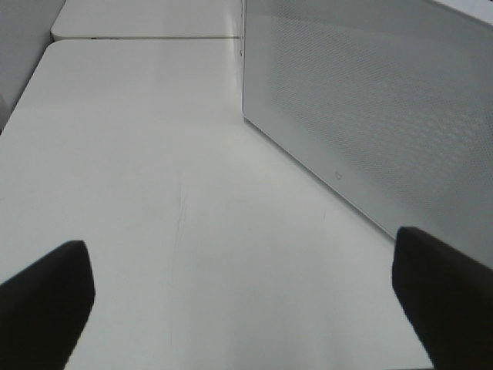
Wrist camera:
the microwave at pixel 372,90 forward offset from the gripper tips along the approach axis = 25.3 centimetres
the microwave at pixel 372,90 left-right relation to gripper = Right
